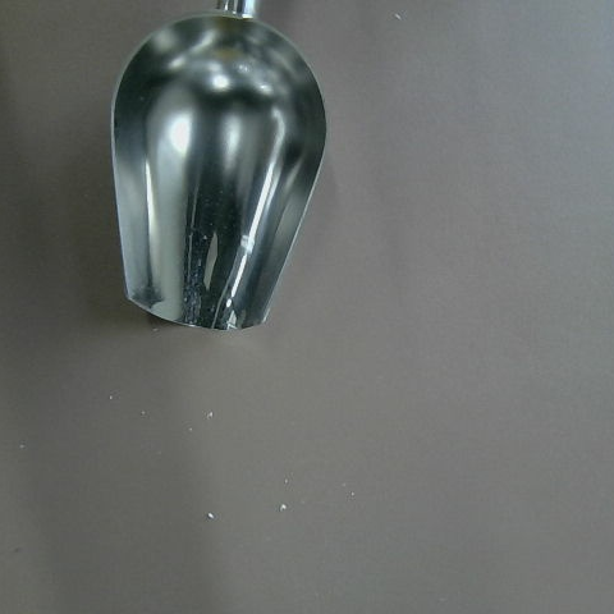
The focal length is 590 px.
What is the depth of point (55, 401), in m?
0.314
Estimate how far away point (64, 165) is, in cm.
30.3
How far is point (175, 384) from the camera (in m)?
0.314
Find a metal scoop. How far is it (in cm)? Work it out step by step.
Position in the image: (220, 128)
Endpoints: (114, 165), (319, 165)
Apparent size = 319 - 114 = 205 px
Physical size ~ 9.3 cm
Depth = focal length * physical size / apparent size = 590 * 9.3 / 205 = 26.8 cm
